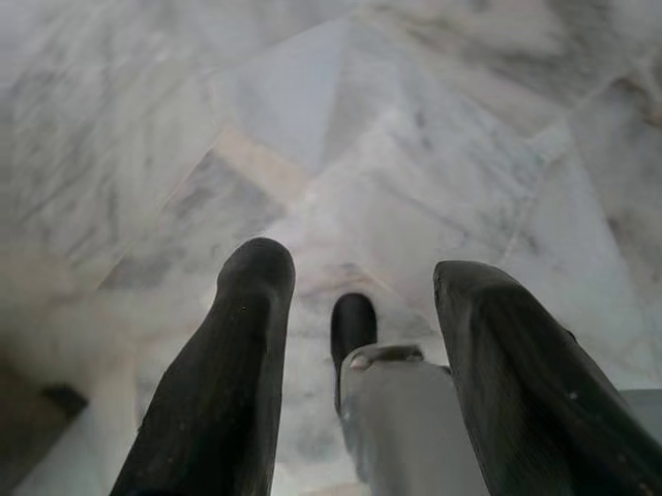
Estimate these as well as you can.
What's the z-distance of the point at <173, 195> from the camera?
A: 65.8 cm
B: 102.0 cm
A
how about the point at <398, 277>, is it farther than 27 cm from the camera
A: No
B: Yes
B
Is the point at <529, 299> nearer the camera than the point at <338, 160> is?
A: Yes
B: No
A
What depth would a depth sensor at the camera report for the point at <56, 155>?
A: 219.2 cm
B: 397.5 cm
C: 66.6 cm
D: 120.9 cm
C
depth from camera for the point at <170, 128>
A: 193.1 cm
B: 113.1 cm
C: 66.2 cm
C
How far is the point at <170, 128> from the point at <398, 277>?
A: 19.8 cm
B: 43.2 cm
B
How far into the scene is the point at <125, 407>, counting from the camera?
A: 119.3 cm
B: 65.3 cm
C: 217.9 cm
B
